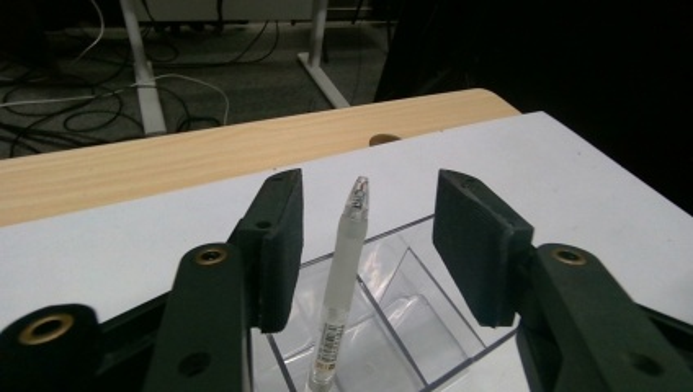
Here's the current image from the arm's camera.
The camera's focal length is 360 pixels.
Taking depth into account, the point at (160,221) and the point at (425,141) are 267 mm apart.
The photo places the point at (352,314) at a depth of 234 mm.
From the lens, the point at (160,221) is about 261 mm away.
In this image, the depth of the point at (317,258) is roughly 258 mm.
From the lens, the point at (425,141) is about 384 mm away.
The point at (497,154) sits 392 mm from the camera.
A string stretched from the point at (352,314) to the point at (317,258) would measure 47 mm.
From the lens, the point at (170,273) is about 235 mm away.
